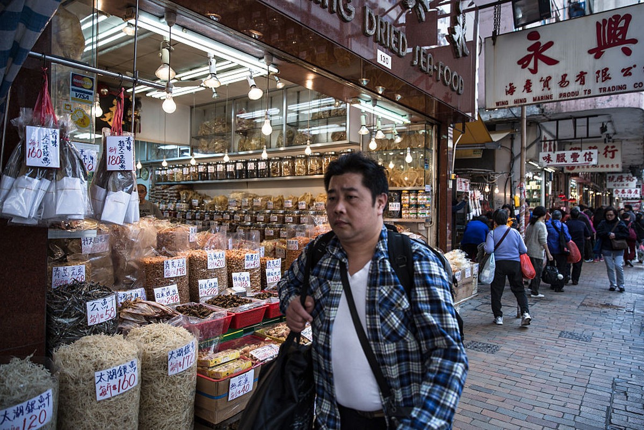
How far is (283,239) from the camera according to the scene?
213 inches

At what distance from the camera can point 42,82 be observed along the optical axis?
209cm

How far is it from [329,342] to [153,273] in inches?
82.7

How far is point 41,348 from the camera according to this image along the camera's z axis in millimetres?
2135

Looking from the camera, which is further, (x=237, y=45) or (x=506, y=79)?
(x=506, y=79)

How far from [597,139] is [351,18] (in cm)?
1862

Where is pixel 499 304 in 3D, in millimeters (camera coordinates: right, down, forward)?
(2906, 1466, 6637)

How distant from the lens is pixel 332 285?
5.43ft

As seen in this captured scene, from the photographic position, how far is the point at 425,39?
5.22 meters

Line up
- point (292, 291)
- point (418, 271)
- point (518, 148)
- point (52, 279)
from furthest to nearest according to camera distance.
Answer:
1. point (518, 148)
2. point (52, 279)
3. point (292, 291)
4. point (418, 271)

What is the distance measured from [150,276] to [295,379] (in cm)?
198

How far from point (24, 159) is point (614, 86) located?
7.65 m

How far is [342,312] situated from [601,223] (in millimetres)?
10268

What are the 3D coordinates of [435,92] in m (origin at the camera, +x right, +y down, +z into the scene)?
(1.59, -1.71, 5.65)

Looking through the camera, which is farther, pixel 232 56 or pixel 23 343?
pixel 232 56

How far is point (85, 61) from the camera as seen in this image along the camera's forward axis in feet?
10.0

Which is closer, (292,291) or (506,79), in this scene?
(292,291)

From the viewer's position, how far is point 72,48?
2.64 m

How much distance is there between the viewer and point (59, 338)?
2221mm

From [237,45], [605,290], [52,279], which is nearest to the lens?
[52,279]

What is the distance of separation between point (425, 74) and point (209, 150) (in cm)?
623

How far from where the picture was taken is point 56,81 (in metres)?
2.67

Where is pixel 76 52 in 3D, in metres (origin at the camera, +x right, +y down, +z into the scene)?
(-1.63, -1.07, 2.68)
